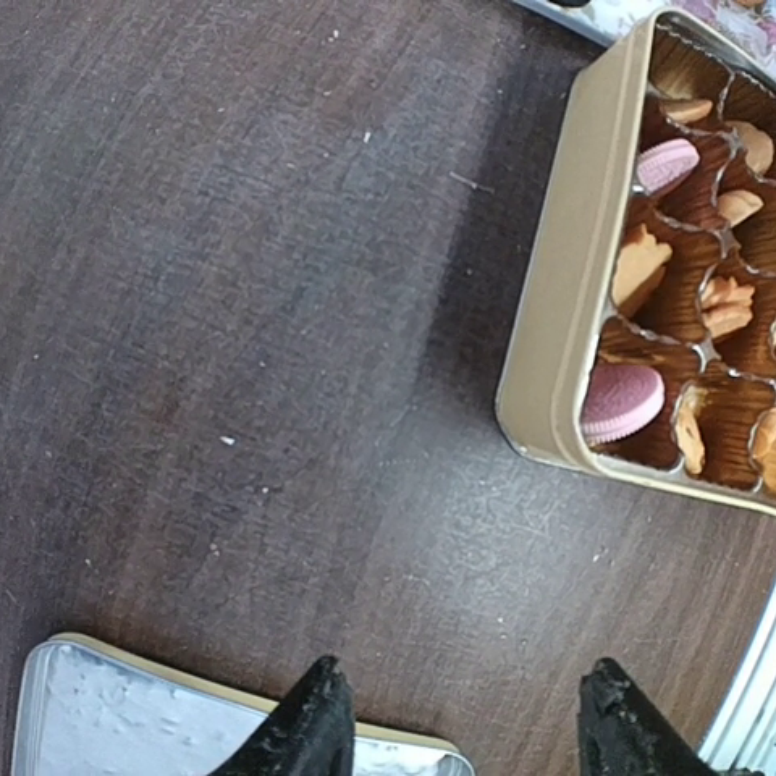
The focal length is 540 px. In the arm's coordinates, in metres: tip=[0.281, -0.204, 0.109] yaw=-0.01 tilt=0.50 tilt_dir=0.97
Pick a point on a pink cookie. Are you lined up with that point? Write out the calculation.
Pink cookie: at (624, 395)
Spot straight below the gripper: (382, 544)
Error right in the image ≈ 0.075 m
Error up in the image ≈ 0.055 m
Image right, in the arm's axes = (cos(yaw), sin(yaw)) = (cos(-0.01), sin(-0.01)) = (1.000, -0.010)
Image up, in the arm's axes = (-sin(yaw), cos(yaw)) = (0.010, 1.000)
Move = error right × image right + error up × image up = 0.075 × (1.000, -0.010) + 0.055 × (0.010, 1.000) = (0.076, 0.054) m
New position = tip + move = (0.281, -0.204) + (0.076, 0.054) = (0.357, -0.150) m
Distance to move = √(0.076² + 0.054²) = 0.093 m
Lined up (within 0.02 m)? 0.093 ≥ 0.02, so no
